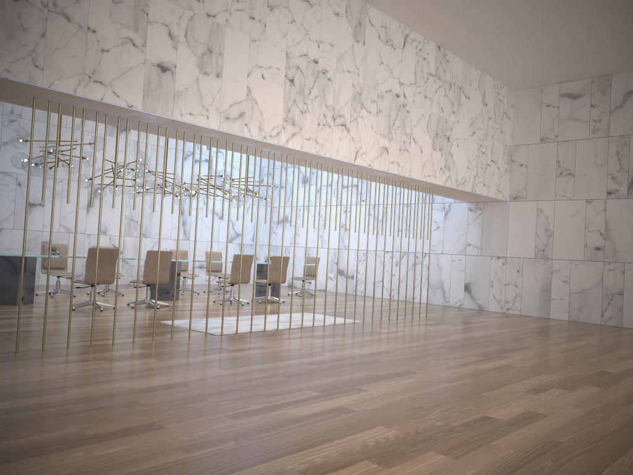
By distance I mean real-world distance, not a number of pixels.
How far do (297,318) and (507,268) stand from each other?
5.67m

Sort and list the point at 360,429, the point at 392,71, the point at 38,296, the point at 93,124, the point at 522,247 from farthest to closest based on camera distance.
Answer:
the point at 93,124
the point at 522,247
the point at 38,296
the point at 392,71
the point at 360,429

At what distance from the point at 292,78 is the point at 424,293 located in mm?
7844

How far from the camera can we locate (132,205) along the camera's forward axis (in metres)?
14.3

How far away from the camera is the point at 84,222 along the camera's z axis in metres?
13.4

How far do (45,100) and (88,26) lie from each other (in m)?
0.87

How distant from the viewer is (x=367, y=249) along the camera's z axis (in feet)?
29.7

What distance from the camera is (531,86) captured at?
11977 millimetres

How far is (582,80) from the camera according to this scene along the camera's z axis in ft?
37.4

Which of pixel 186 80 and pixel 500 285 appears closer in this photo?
pixel 186 80

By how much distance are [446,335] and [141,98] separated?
5.29m

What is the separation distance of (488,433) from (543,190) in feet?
30.6

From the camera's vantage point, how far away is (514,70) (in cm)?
1108

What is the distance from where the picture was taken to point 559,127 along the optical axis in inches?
459

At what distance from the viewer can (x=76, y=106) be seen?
575 centimetres

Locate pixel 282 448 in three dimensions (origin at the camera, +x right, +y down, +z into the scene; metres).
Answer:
(-0.19, 1.19, 3.10)

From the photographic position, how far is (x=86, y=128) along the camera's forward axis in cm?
1338

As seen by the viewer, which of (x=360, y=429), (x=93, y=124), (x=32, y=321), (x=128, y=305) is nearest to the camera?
(x=360, y=429)

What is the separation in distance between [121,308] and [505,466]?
7.50 metres

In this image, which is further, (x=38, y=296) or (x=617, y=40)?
(x=38, y=296)

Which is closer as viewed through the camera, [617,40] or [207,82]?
[207,82]

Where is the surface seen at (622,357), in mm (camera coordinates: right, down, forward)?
(3912, 1528, 7001)

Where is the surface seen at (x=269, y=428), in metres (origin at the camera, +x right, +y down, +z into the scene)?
(-0.30, 1.19, 3.42)
